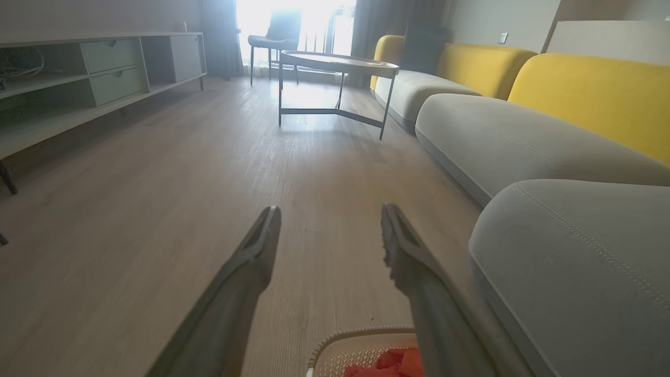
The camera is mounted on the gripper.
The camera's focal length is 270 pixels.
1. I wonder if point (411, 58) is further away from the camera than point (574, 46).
Yes.
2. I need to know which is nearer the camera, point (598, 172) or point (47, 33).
Point (598, 172).
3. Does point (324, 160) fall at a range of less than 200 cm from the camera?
Yes.
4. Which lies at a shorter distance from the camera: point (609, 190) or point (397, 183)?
Point (609, 190).
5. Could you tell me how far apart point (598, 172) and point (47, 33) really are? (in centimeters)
196.5 cm.
